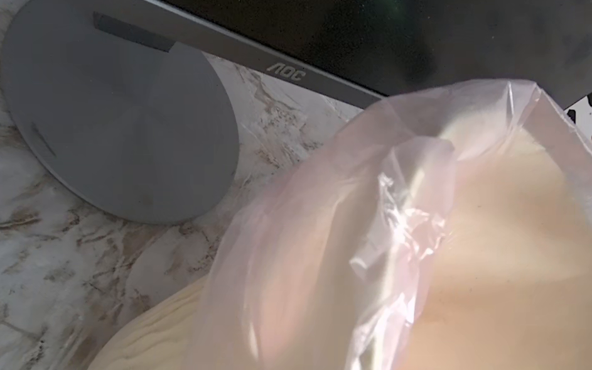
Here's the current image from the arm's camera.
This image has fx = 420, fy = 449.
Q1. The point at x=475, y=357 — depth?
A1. 27.2 centimetres

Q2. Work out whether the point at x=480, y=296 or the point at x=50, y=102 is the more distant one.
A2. The point at x=50, y=102

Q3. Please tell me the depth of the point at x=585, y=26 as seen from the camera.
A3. 29.5 centimetres

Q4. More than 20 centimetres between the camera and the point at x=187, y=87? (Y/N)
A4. Y

